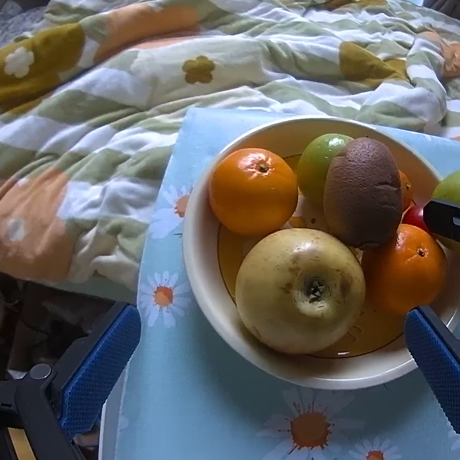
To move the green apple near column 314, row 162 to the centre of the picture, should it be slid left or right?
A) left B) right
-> A
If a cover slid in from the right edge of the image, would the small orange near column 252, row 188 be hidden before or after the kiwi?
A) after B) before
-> A
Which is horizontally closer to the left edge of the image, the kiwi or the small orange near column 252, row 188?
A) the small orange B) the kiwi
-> A
